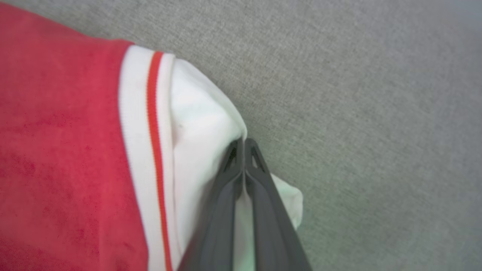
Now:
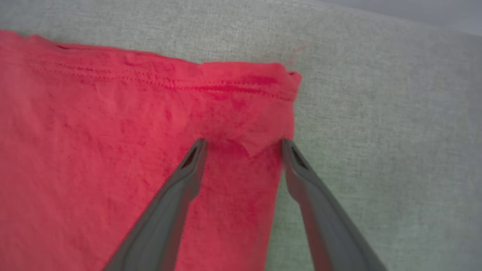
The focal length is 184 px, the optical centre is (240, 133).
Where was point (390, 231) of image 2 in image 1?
[426, 135]
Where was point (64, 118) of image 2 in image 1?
out of view
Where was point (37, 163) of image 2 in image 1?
out of view
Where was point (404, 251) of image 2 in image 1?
[433, 160]
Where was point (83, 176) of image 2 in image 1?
out of view
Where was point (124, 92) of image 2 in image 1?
out of view
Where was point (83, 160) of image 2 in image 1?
out of view
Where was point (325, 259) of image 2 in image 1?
on the gripper
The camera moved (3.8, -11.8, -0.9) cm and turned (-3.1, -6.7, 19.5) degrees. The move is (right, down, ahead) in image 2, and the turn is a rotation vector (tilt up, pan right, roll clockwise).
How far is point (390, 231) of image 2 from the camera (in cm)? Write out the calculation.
Match in image 1: (426, 135)
Lens distortion: too large to triangulate
Depth ≈ 11.7 cm
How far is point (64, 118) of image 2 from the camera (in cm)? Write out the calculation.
Match in image 1: out of view, so can't triangulate
Depth ≈ 11.5 cm
